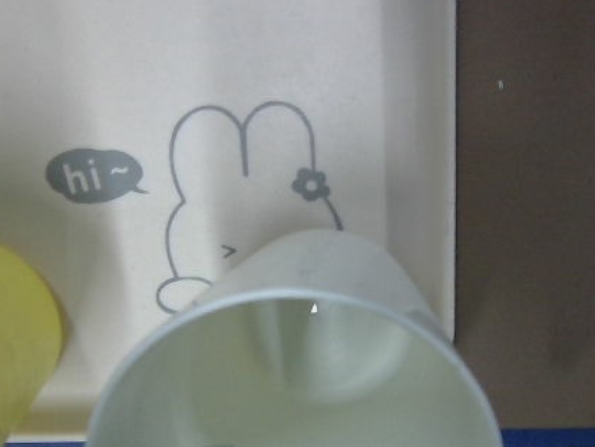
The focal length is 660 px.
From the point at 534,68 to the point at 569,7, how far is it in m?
0.018

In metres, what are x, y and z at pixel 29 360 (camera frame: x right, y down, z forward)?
(-0.071, 0.037, 0.184)

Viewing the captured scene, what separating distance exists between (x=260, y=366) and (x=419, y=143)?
84 mm

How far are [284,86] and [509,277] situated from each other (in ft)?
0.285

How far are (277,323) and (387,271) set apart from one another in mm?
51

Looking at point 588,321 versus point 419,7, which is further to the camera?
point 588,321

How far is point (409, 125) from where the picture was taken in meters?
0.184

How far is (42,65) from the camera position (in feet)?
0.637

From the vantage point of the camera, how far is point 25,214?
20.6cm

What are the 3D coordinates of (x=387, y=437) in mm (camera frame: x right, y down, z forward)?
(24, 58, 177)

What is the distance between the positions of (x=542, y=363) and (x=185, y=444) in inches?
4.35

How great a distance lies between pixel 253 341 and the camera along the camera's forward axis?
20.7 cm

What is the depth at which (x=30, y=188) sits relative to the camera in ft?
0.668

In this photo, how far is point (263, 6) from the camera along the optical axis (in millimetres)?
183

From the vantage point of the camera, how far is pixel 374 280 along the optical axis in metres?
0.150

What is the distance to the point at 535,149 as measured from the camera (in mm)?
185

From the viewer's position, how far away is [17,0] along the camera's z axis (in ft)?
0.626

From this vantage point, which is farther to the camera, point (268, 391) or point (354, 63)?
point (268, 391)

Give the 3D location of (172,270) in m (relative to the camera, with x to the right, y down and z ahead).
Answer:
(-0.037, 0.014, 0.205)

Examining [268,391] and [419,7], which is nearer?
[419,7]

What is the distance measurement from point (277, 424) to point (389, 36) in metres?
0.113
